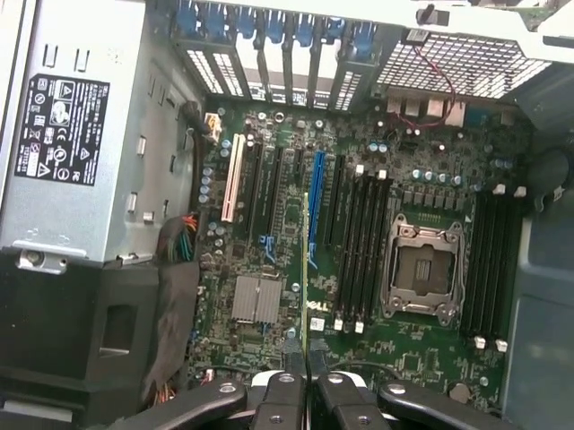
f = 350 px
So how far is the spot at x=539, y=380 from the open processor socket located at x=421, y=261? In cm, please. 13.6 centimeters.
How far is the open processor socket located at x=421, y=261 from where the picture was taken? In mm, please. 346 millimeters.
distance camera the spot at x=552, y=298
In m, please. 0.295 meters.
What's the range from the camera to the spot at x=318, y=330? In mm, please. 349 millimeters.
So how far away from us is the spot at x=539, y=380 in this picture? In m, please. 0.297 meters.
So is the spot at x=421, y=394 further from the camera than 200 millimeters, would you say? No.
